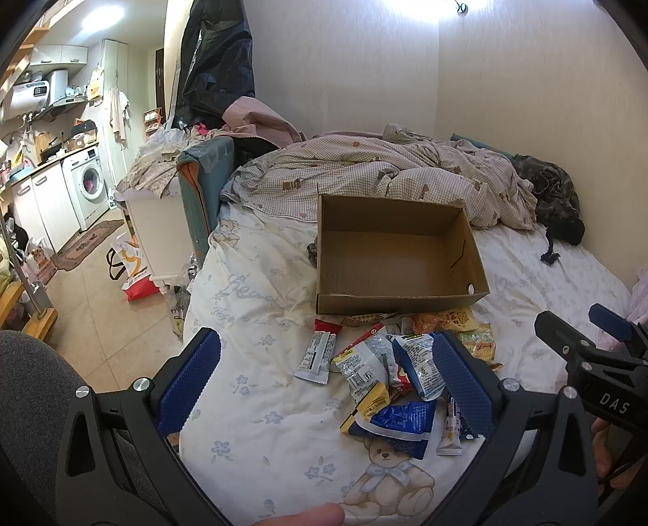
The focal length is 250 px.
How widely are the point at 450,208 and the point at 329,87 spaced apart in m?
1.50

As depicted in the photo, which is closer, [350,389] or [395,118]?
[350,389]

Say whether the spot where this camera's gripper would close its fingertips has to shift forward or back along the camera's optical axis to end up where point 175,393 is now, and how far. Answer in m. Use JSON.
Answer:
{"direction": "back", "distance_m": 0.066}

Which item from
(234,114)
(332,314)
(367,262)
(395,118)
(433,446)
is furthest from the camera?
(395,118)

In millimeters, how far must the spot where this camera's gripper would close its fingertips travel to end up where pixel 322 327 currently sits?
249

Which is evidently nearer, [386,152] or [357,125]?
[386,152]

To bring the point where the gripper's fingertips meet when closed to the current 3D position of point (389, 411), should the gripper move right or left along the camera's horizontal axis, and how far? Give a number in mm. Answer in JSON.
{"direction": "right", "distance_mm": 70}

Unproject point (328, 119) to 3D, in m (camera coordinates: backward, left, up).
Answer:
(-1.567, -0.019, 0.992)

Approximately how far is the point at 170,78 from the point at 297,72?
2644 mm

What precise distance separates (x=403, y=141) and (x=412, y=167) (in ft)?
2.33

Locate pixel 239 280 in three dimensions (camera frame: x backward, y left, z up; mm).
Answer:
(-456, 164, -40)

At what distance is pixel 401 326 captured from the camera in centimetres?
35.9

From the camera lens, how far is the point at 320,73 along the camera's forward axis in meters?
1.36

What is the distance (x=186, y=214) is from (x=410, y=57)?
6.155 feet

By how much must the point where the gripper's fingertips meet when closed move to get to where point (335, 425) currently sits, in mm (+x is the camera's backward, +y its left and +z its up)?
(-116, -12, -161)

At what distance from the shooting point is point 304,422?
24.9 cm

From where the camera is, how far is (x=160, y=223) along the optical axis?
0.79 m

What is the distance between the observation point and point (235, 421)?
239 mm

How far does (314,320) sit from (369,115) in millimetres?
1690

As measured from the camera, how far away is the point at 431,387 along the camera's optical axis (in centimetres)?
24.4

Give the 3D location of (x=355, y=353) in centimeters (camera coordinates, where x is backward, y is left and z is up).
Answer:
(-29.9, -3.8, -11.9)

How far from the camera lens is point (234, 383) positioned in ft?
0.94

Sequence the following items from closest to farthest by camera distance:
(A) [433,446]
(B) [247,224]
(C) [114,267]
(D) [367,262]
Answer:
(A) [433,446] < (D) [367,262] < (B) [247,224] < (C) [114,267]

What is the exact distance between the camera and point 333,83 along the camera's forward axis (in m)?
1.42

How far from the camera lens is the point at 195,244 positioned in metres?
0.65

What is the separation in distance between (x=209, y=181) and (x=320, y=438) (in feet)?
2.03

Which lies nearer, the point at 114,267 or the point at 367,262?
the point at 367,262
